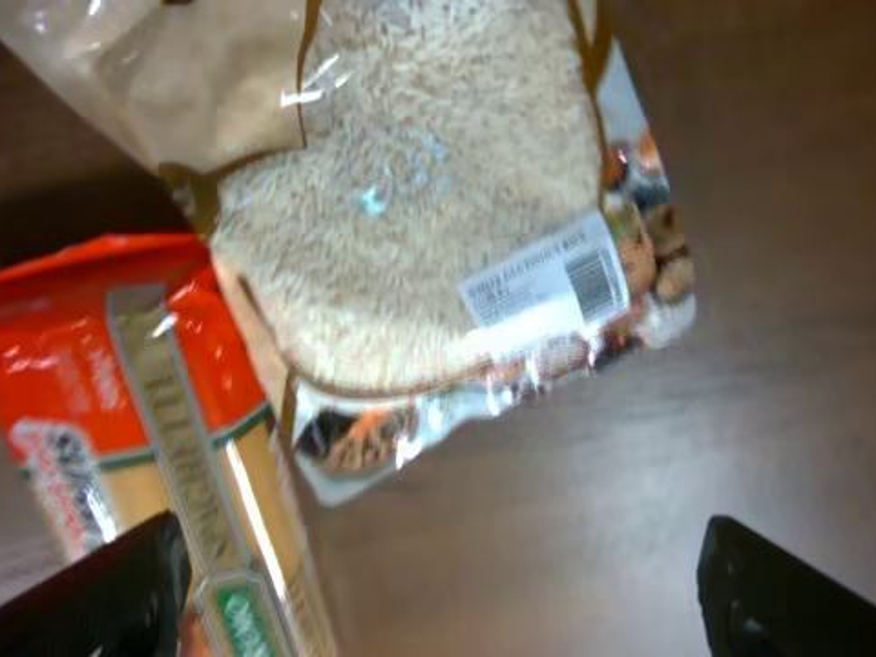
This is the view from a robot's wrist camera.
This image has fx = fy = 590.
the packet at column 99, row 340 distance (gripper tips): 13.3 cm
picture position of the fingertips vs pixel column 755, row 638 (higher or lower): higher
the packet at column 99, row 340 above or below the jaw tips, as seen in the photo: above
